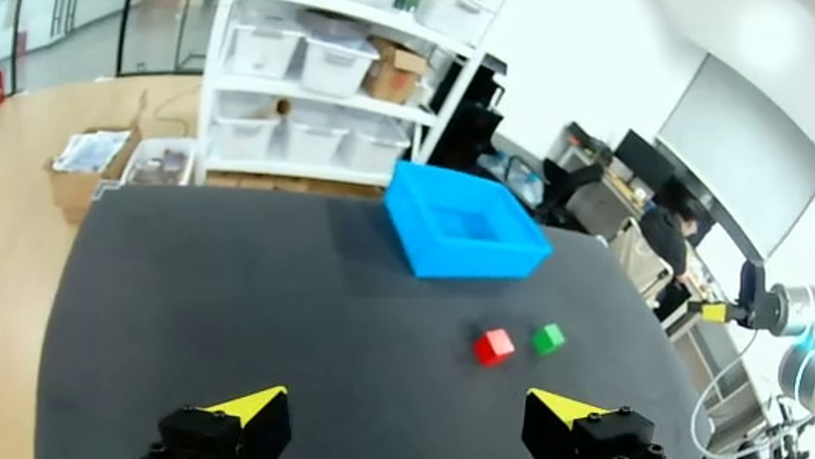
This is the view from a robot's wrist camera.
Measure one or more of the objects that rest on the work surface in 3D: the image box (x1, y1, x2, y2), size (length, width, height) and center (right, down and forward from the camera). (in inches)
1. red cube: [475, 330, 515, 367], [1.3, 1.3, 1.1], [3.8, 5.3, 13.5] in

